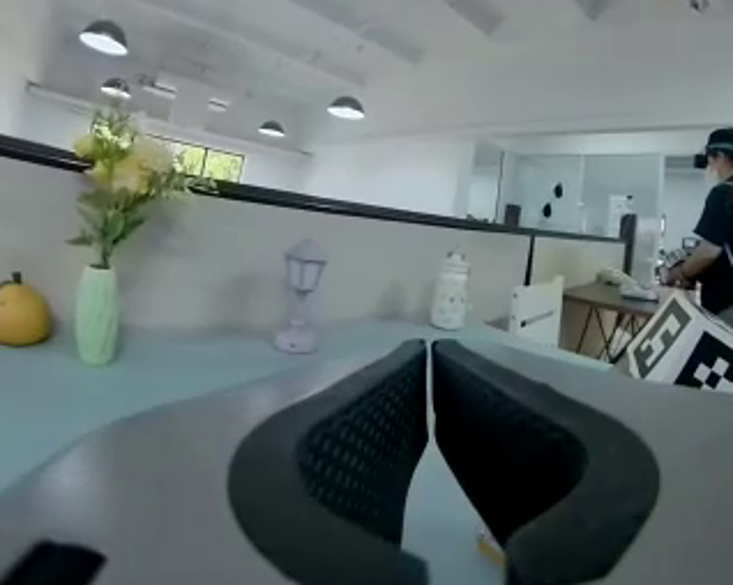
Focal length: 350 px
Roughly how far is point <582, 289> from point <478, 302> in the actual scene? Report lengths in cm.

That's roughly 89.0 cm.

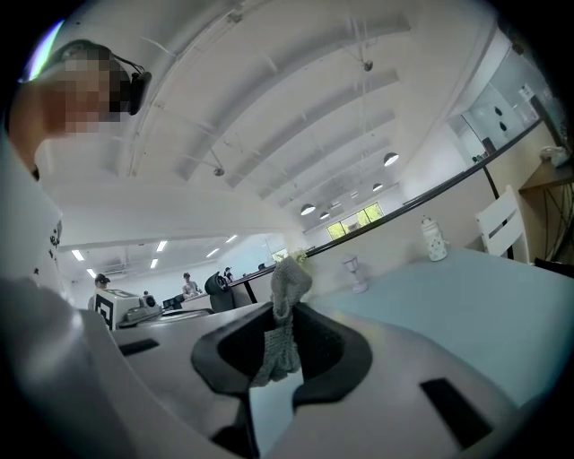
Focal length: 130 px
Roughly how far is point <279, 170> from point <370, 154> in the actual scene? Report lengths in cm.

That's roughly 374.6 cm.

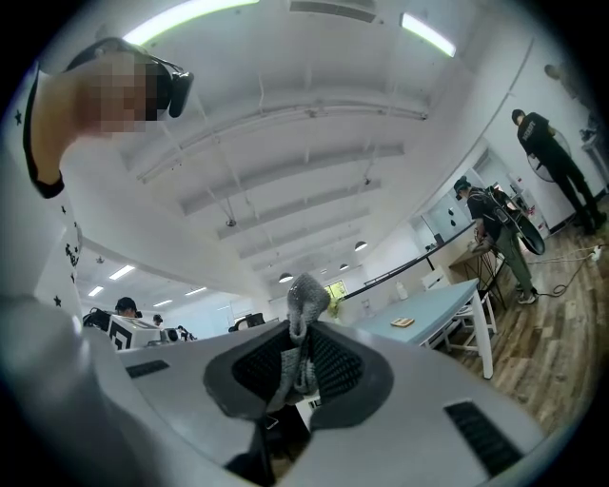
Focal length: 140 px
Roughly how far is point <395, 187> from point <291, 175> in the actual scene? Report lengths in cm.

That's roughly 356.3 cm.

